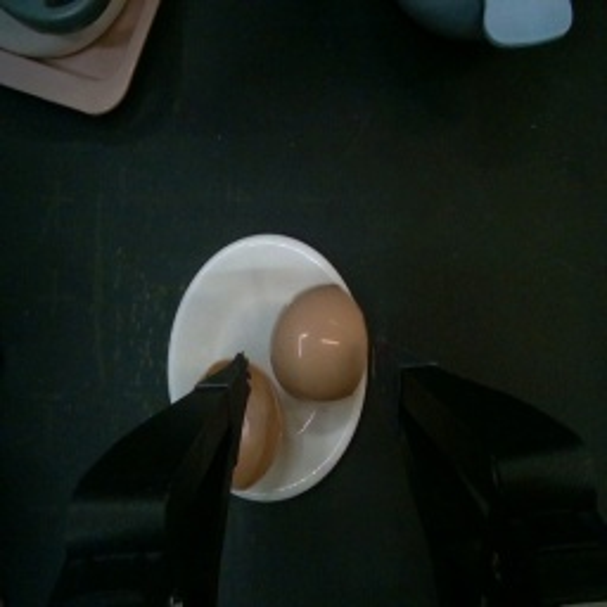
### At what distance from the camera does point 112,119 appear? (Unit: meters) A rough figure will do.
about 0.22 m

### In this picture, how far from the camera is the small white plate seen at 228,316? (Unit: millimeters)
about 204 mm

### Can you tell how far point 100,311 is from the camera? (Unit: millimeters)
about 213 mm

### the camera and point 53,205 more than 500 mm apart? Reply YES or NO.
NO

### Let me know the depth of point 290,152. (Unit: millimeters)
about 217 mm

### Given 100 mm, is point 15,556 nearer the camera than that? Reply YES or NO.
NO

